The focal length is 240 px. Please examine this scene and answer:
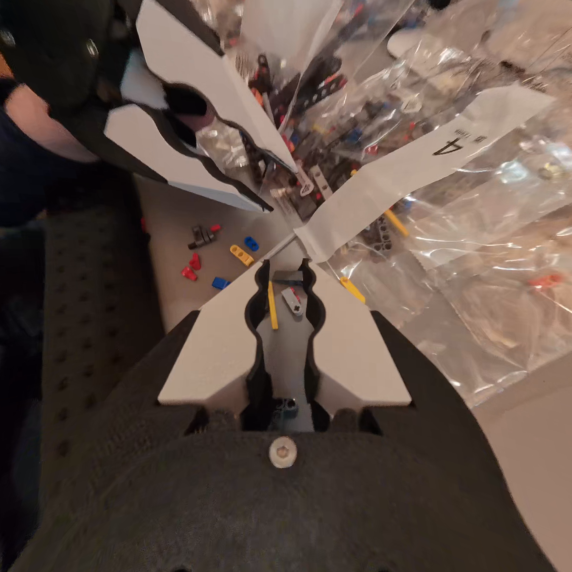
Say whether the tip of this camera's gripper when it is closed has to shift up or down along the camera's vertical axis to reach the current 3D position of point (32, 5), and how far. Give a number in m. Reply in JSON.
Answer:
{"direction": "up", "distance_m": 0.117}

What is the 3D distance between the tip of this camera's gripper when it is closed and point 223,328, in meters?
0.077

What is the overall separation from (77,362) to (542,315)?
0.979 feet

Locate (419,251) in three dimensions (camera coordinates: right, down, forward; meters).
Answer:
(0.100, -0.026, 0.180)

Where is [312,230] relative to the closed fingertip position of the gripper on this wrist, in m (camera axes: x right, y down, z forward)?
(0.022, -0.032, 0.047)

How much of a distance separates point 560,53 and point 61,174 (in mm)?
464

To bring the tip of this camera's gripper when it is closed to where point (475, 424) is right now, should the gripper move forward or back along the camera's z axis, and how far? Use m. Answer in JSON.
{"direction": "back", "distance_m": 0.094}

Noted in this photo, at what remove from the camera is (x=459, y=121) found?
0.176m

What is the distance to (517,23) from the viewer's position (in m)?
0.223

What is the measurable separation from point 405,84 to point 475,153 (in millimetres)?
100

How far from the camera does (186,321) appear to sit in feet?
0.289

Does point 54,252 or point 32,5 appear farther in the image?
point 54,252

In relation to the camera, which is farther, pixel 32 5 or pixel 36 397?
pixel 36 397

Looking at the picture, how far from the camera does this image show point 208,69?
0.396 feet

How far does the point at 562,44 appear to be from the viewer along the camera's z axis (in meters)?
0.191

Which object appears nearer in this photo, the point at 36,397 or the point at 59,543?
the point at 59,543

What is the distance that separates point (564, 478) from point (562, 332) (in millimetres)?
77

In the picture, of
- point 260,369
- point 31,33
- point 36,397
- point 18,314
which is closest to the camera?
point 260,369

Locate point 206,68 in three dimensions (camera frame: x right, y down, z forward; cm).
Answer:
(-4.0, -11.0, 12.1)

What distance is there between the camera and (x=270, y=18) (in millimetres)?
161

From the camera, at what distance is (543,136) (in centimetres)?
16.1

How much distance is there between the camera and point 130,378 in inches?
2.67

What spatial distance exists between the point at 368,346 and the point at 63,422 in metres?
0.215

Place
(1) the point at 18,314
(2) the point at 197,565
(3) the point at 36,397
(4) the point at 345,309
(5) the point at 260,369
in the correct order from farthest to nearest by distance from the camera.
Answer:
(1) the point at 18,314 → (3) the point at 36,397 → (4) the point at 345,309 → (5) the point at 260,369 → (2) the point at 197,565

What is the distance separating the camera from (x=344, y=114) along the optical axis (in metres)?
0.225

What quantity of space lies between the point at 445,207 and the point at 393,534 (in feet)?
0.665

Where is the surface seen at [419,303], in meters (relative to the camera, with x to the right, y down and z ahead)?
(0.094, 0.012, 0.169)
